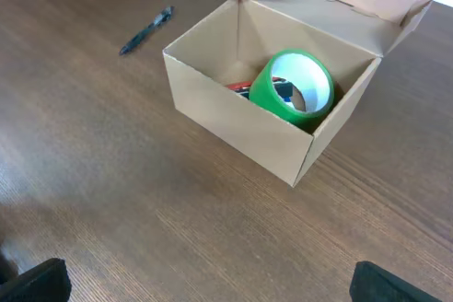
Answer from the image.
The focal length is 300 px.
In the wrist camera view, aligning the jaws with the box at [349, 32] takes a move of 156 mm right and 68 mm up.
The gripper, to aim squarely at the green tape roll, must move in the image up.
The arm's lateral step to align the jaws with the green tape roll is 97 mm right.
